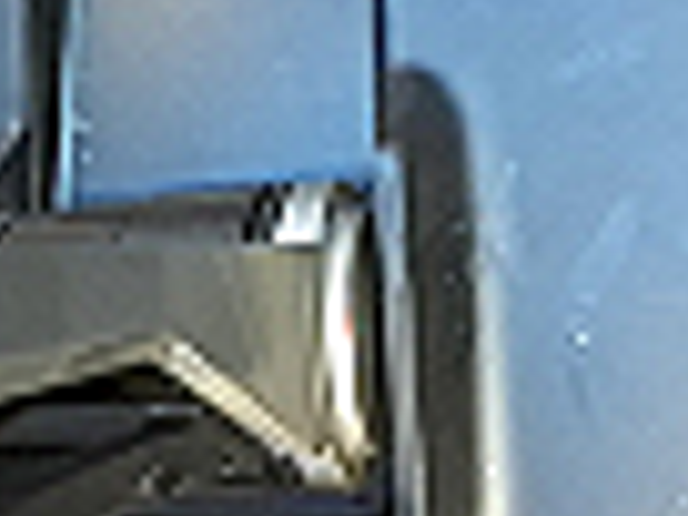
- Next: point <490, 156> or point <136, 308>, which is closer to the camera? Tell me briefly.
- The closer one is point <136, 308>.
- How far is point <55, 359> from me, looking through this camera? Tell me briefly.
- Estimated at 18.9 cm.
- What's the spatial distance between point <632, 419> and point <55, 359>? Tell me briefly.
- That's roughly 26.4 cm.
- What's the distance to point <632, 419> from the camera position? Tell me briefly.
- It's about 37.7 cm away.
- Distance between point <96, 15> and point <136, 308> please
Tell me briefly.
- Approximately 32.5 cm.
